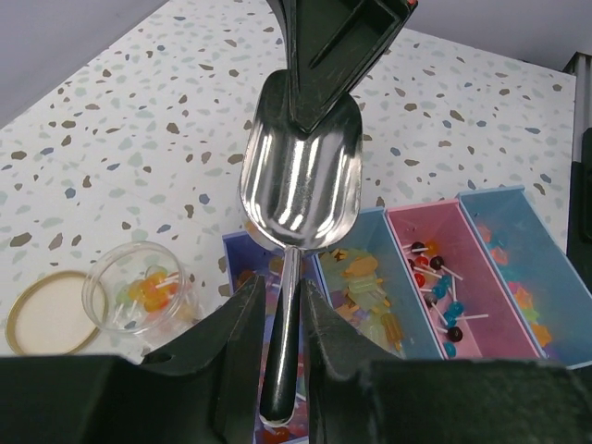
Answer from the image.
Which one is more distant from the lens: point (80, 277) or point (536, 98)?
point (536, 98)
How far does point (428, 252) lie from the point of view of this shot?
Close to 38.8 cm.
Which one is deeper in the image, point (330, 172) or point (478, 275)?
My answer is point (478, 275).
